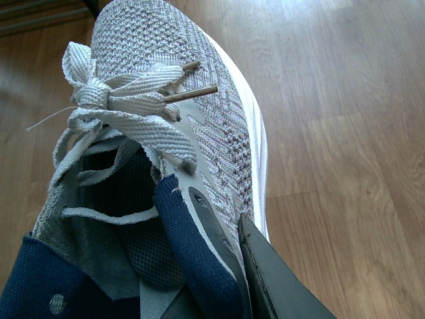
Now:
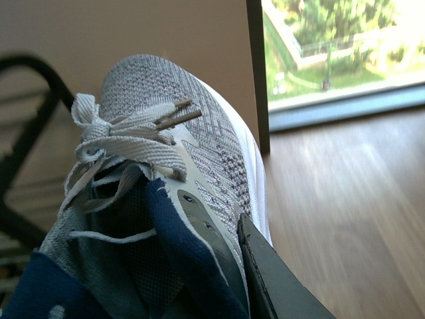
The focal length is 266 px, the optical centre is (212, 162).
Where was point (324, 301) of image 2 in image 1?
[305, 185]
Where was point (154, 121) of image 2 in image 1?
moved
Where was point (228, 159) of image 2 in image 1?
moved
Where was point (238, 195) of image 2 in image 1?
moved
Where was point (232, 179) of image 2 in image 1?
moved
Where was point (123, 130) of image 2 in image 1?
moved
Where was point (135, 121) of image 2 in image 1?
moved
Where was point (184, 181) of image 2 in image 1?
moved
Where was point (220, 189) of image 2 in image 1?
moved
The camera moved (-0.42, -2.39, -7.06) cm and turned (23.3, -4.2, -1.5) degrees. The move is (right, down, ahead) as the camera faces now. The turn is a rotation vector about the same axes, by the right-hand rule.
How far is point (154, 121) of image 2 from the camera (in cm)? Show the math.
Same point in image 1: it moved, so can't triangulate
Estimated depth ≈ 11.6 cm
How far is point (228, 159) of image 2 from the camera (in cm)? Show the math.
Same point in image 1: it moved, so can't triangulate
Estimated depth ≈ 12.7 cm
